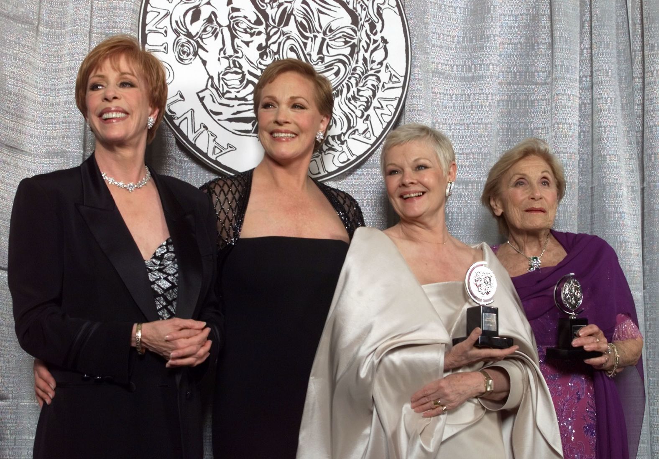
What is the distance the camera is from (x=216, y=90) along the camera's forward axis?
3086mm

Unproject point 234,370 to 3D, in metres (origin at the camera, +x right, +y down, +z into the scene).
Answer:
(-0.31, 0.46, 2.42)

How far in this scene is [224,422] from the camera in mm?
2398

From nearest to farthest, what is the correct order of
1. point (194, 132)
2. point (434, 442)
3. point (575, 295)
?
point (434, 442) → point (575, 295) → point (194, 132)

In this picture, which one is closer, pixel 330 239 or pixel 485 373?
pixel 485 373

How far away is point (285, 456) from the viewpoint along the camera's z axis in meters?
2.38

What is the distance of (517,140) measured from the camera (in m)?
3.49

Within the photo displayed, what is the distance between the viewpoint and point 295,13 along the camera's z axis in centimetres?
321

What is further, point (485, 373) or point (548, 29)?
point (548, 29)

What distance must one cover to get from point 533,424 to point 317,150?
1368 millimetres

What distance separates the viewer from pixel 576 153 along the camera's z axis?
3.40 m

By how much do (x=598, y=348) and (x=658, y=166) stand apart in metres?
1.39

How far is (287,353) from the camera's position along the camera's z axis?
2428 millimetres

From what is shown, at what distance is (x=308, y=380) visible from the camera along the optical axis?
240 cm

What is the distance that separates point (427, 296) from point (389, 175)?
451mm

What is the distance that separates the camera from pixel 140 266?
6.79 ft

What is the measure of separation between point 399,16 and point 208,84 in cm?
92

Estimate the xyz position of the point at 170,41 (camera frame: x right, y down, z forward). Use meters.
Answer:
(-0.66, -0.78, 3.05)

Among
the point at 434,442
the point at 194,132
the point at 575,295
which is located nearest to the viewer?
the point at 434,442

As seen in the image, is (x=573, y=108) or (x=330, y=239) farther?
(x=573, y=108)

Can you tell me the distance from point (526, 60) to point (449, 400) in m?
2.04

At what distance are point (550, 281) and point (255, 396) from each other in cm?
112

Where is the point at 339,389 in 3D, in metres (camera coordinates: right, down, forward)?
(0.03, 0.48, 2.19)
